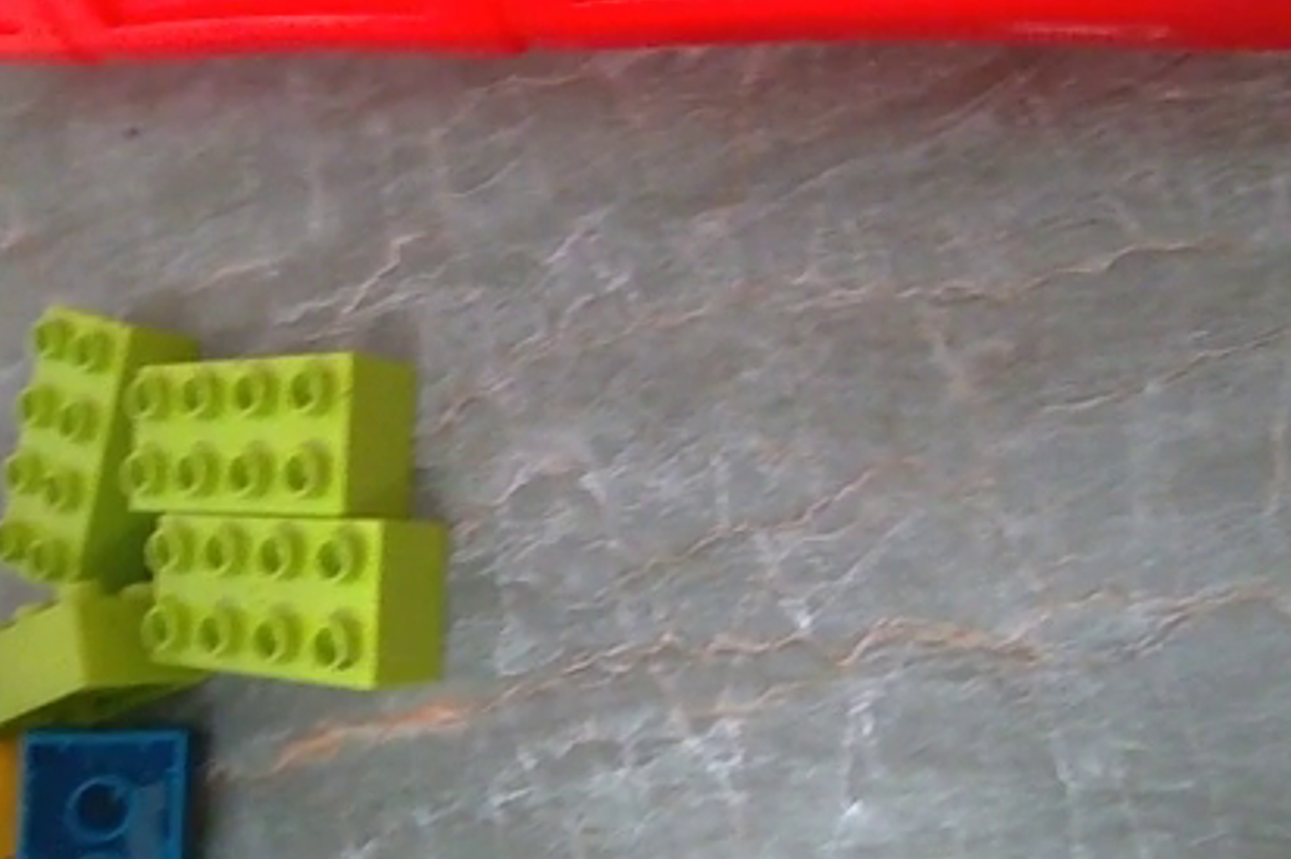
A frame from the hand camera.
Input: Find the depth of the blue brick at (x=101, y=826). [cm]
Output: Looks like 25.7 centimetres.
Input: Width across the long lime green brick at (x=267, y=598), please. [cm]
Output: That'd be about 3.1 centimetres.
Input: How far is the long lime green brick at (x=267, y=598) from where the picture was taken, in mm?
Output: It's roughly 240 millimetres from the lens.
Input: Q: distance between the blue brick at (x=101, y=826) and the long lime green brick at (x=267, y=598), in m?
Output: It comes to 0.067 metres.
